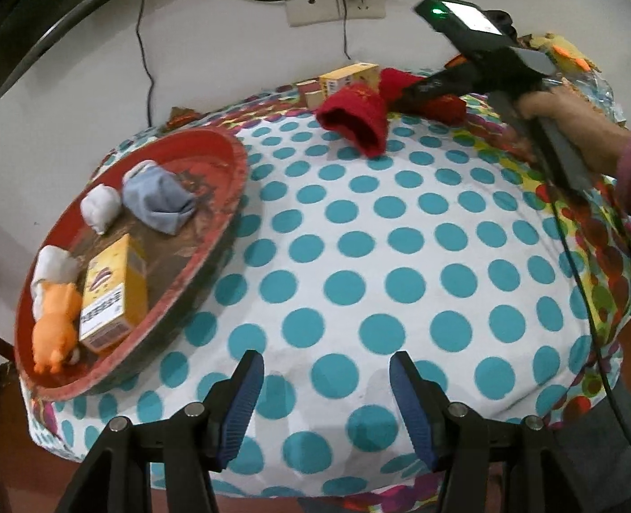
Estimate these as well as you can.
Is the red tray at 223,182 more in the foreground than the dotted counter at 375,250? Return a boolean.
false
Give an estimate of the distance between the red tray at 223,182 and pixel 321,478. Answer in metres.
Around 0.254 m.
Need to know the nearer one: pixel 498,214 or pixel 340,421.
pixel 340,421
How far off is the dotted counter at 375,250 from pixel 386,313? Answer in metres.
Roughly 0.045 m.
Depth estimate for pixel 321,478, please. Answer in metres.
0.098 m.
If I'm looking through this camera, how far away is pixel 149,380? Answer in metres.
0.142 m.
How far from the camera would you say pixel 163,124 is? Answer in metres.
The depth is 0.414 m.
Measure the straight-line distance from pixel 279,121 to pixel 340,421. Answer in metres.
I get 0.338 m.
